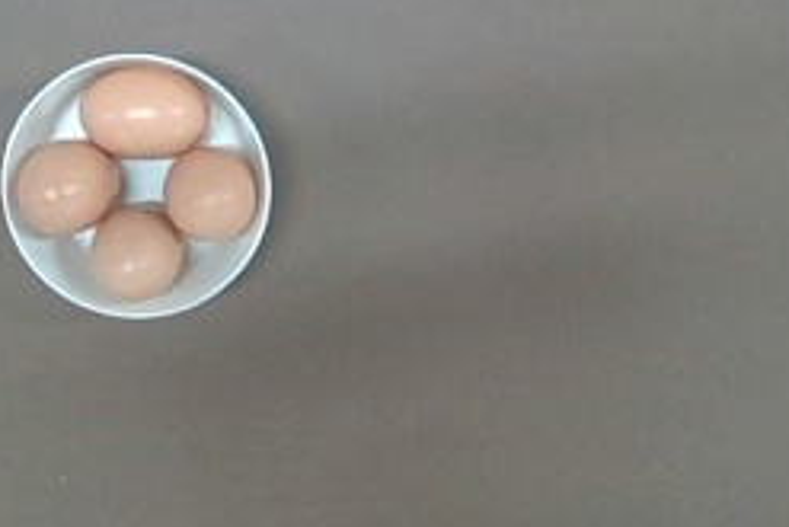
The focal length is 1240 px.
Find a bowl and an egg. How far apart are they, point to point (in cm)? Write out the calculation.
Bowl: at (215, 263), depth ≈ 56.0 cm
Egg: at (142, 110), depth ≈ 54.5 cm
Difference in the image plane ≈ 7.6 cm
Depth difference = 56.0 - 54.5 = 1.5 cm
Distance = √(difference in the image plane² + depth difference²) = √(7.6² + 1.5²) = 7.7 cm
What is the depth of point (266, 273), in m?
0.601
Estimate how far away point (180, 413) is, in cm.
61.3
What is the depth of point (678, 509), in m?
0.618
